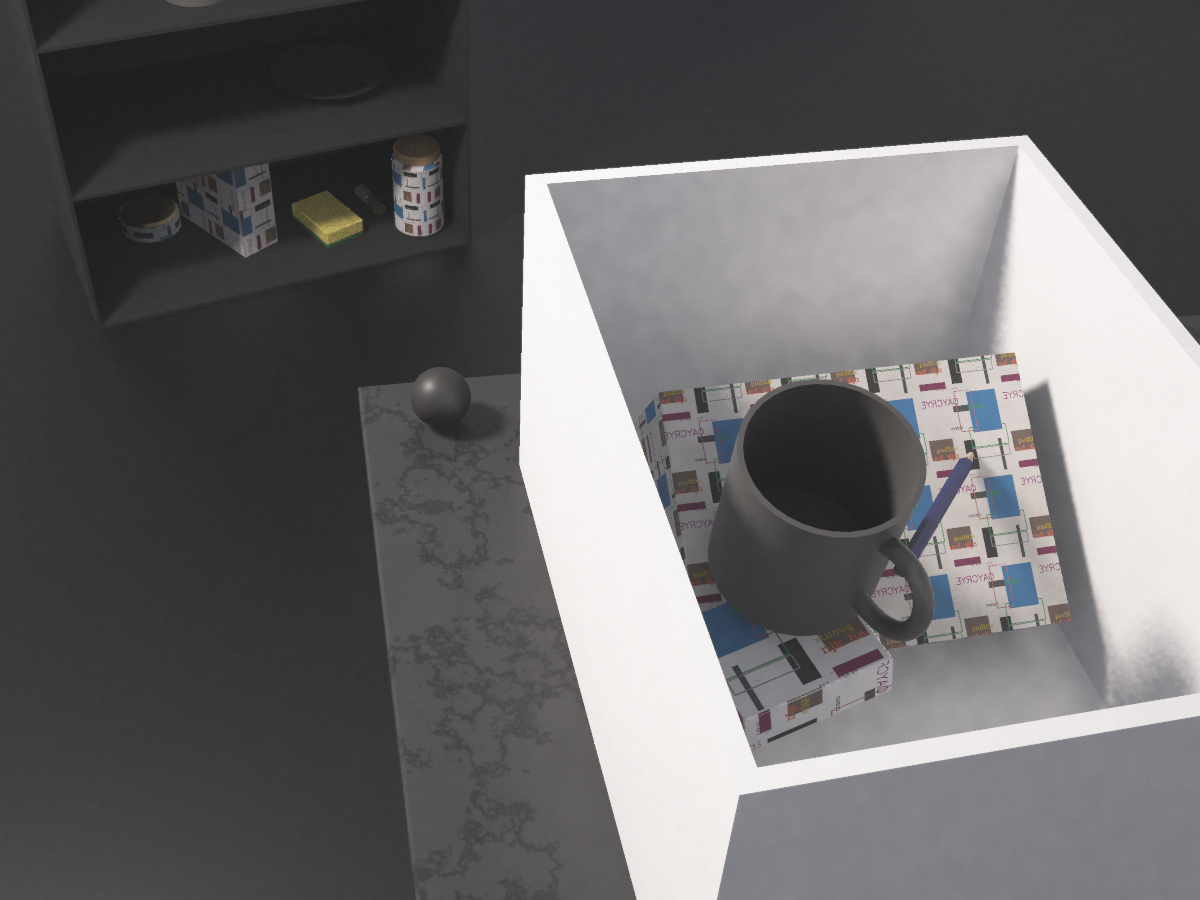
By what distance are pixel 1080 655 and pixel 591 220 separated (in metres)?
0.38

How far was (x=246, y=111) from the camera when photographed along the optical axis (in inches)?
78.74

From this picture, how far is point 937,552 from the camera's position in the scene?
0.79m

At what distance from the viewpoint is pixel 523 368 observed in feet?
2.86

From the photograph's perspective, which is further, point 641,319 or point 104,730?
point 104,730

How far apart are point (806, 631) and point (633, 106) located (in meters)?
1.89

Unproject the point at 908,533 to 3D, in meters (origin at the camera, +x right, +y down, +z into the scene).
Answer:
(0.170, 0.046, 0.791)

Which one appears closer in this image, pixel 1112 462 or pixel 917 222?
pixel 1112 462

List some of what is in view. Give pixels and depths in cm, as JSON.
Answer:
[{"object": "pencil", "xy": [939, 507], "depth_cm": 75.7}, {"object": "ball", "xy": [440, 397], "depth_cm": 93.0}]

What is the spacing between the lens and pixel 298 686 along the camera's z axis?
5.099 feet

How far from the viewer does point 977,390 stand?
2.676 feet

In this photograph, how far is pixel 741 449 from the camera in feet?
2.18

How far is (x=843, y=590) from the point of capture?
0.69 m

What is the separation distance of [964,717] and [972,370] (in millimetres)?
196

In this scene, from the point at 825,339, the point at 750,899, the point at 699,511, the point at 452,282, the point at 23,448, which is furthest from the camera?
the point at 452,282

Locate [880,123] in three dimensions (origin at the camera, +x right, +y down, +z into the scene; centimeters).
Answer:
(48.5, -56.5, 248.4)

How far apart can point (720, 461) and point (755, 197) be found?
157 mm

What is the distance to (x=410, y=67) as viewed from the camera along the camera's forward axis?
211.3 centimetres
